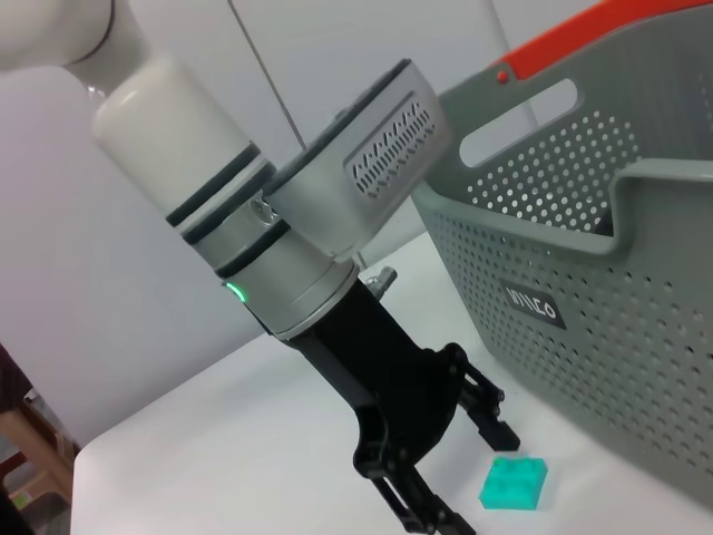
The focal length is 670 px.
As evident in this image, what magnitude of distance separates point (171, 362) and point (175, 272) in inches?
4.12

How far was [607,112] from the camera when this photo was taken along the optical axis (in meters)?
0.533

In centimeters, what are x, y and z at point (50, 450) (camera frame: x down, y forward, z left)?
(54.7, 207.7, 95.3)

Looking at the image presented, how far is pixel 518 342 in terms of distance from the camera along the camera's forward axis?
1.371ft

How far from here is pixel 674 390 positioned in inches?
11.12

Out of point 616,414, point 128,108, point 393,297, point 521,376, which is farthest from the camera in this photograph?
point 393,297

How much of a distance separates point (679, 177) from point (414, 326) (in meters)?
0.427

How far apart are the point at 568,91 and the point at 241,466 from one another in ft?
1.938

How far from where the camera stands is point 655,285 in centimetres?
25.3

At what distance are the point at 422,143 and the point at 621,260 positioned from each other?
98 mm

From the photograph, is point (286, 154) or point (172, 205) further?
point (286, 154)

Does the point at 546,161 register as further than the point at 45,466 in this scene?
No

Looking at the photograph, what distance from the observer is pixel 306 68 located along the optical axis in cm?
72.5

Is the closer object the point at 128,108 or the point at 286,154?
the point at 128,108

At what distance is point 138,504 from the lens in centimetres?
56.7

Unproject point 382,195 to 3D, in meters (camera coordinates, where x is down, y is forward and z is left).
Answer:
(-0.032, 0.287, -0.008)

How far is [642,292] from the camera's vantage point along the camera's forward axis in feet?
0.862

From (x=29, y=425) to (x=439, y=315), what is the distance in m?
1.834

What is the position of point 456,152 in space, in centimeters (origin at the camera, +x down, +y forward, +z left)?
(-8.9, 50.6, -6.9)

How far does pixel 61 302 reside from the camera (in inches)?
27.93

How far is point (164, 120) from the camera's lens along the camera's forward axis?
297 mm

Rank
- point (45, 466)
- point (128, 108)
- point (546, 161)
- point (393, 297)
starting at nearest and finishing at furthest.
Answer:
point (128, 108) < point (546, 161) < point (393, 297) < point (45, 466)

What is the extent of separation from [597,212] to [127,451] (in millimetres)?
488
